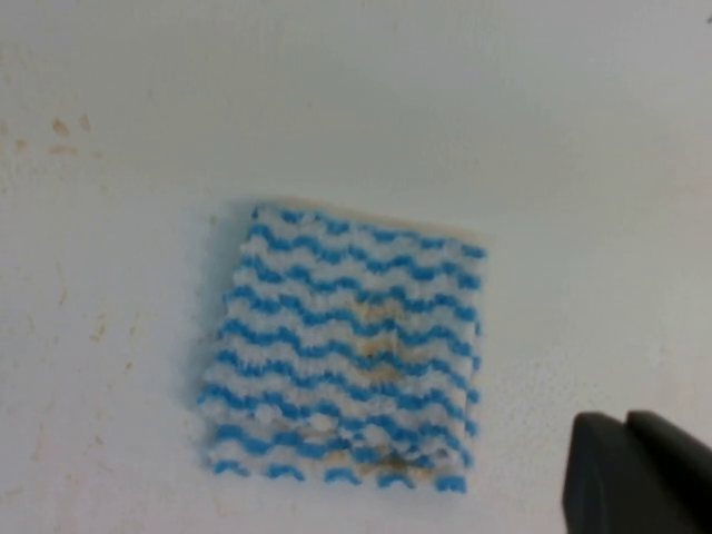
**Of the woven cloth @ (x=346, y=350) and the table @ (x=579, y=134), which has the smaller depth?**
woven cloth

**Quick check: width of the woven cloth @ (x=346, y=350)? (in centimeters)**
11.3

